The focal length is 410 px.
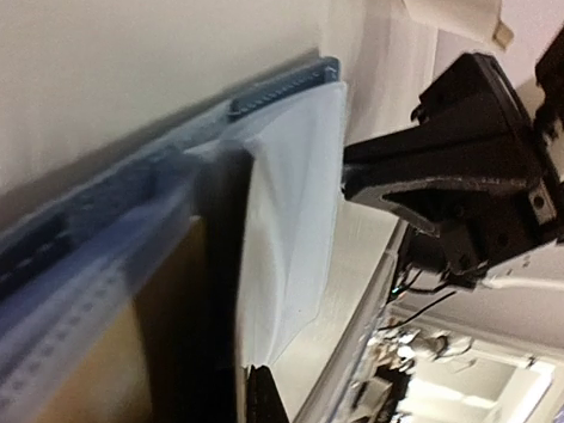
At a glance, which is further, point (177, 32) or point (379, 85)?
point (379, 85)

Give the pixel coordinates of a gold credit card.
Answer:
(98, 386)

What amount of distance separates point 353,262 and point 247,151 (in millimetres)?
219

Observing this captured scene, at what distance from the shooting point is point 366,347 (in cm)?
45.5

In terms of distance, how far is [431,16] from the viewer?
22.8 cm

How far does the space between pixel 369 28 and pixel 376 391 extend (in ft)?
2.742

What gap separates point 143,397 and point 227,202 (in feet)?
0.130

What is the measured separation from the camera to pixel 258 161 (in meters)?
0.085

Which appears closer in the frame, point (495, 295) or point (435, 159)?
point (435, 159)

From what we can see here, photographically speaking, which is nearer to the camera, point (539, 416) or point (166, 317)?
point (166, 317)

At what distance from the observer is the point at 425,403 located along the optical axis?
446.0 cm

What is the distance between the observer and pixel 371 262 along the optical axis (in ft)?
1.270

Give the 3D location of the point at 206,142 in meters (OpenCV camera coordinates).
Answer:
(-0.014, -0.013, 0.073)

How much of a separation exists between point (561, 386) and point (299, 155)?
14.808ft

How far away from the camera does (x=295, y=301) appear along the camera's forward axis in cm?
13.2

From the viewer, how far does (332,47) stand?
0.430ft

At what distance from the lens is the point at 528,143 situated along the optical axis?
16.3 cm

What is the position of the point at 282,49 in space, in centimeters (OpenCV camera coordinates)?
(0.1, -4.1, 9.8)
